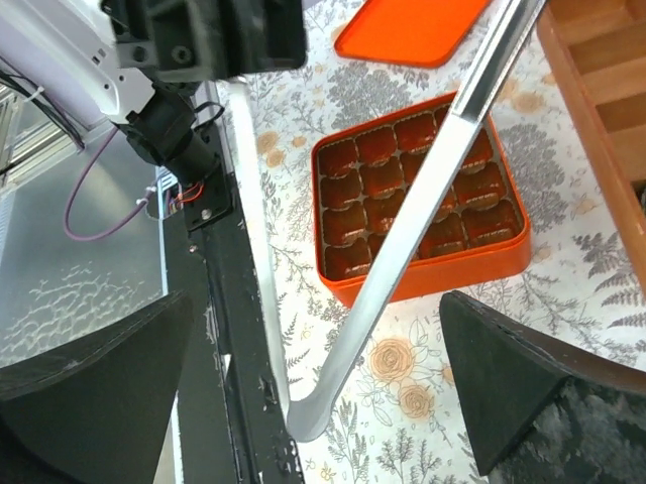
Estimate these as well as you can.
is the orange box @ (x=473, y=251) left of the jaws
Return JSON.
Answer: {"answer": false}
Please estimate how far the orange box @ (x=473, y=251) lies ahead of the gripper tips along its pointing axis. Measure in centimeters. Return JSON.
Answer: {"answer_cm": 14}
